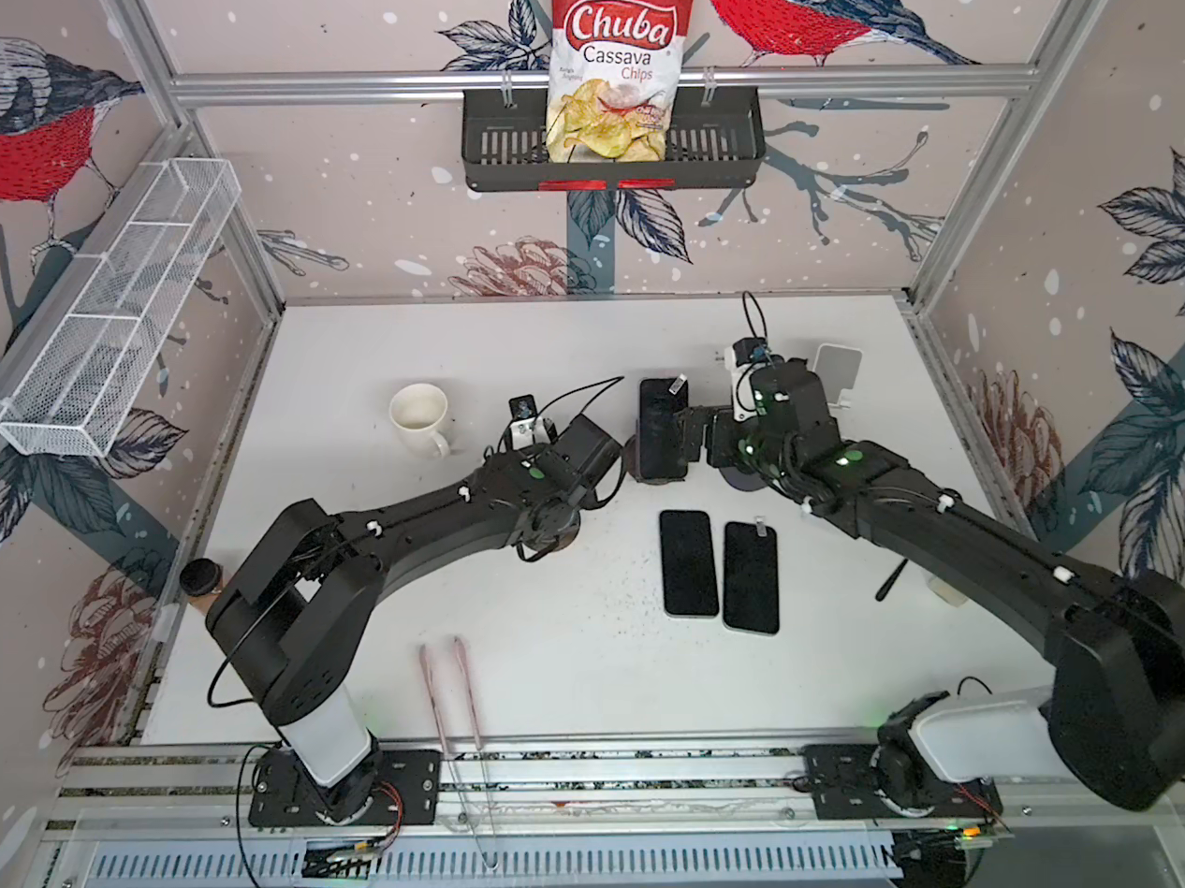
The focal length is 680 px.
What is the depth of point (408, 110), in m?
1.006
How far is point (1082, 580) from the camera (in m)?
0.462
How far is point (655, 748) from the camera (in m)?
0.779
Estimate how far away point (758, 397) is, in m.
0.674
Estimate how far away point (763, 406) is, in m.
0.673
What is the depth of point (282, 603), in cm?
48.2
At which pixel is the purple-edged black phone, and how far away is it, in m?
(657, 394), 0.944 m
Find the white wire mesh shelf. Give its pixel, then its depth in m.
(170, 211), 0.916 m
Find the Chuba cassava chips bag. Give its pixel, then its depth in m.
(612, 95), 0.875 m
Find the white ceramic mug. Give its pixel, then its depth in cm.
(416, 410), 100.4 cm
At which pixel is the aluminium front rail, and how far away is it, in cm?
(97, 788), 76.2 cm
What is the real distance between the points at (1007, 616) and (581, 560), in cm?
53.5
